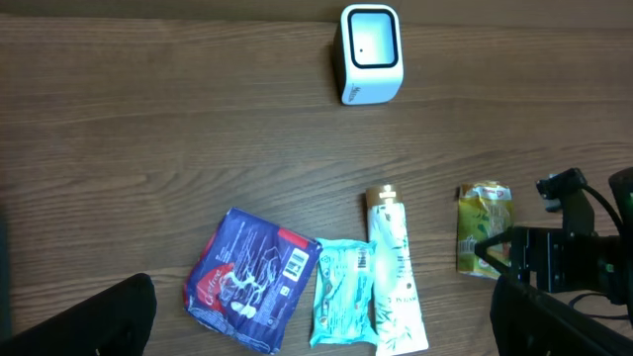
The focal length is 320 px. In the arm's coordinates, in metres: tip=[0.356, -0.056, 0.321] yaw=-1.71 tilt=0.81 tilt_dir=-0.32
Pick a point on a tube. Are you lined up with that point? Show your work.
Tube: at (401, 330)
Going straight down, the gripper lands at: (268, 291)
Gap right in the image ≈ 0.165 m
Gap up in the image ≈ -0.044 m
Image right, in the arm's axes = (cos(yaw), sin(yaw)) = (cos(-1.71), sin(-1.71)) = (-0.139, -0.990)
Image up, in the arm's axes = (-sin(yaw), cos(yaw)) = (0.990, -0.139)
Move = gap right × image right + gap up × image up = 0.165 × (-0.139, -0.990) + (-0.044) × (0.990, -0.139) = (-0.066, -0.157) m
Goal = tip + move = (0.356, -0.056) + (-0.066, -0.157) = (0.290, -0.213) m
Distance to move = √((-0.066)² + (-0.157)²) = 0.170 m
Lined up (within 0.02 m)? 0.170 ≥ 0.02, so no
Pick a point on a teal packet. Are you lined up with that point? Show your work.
Teal packet: at (346, 267)
Going straight down, the gripper lands at: (268, 291)
Gap right in the image ≈ 0.097 m
Gap up in the image ≈ 0.030 m
Image right, in the arm's axes = (cos(yaw), sin(yaw)) = (cos(-1.71), sin(-1.71)) = (-0.139, -0.990)
Image up, in the arm's axes = (-sin(yaw), cos(yaw)) = (0.990, -0.139)
Move = gap right × image right + gap up × image up = 0.097 × (-0.139, -0.990) + 0.030 × (0.990, -0.139) = (0.016, -0.100) m
Goal = tip + move = (0.356, -0.056) + (0.016, -0.100) = (0.372, -0.156) m
Distance to move = √(0.016² + (-0.100)²) = 0.101 m
Lined up (within 0.02 m)? 0.101 ≥ 0.02, so no
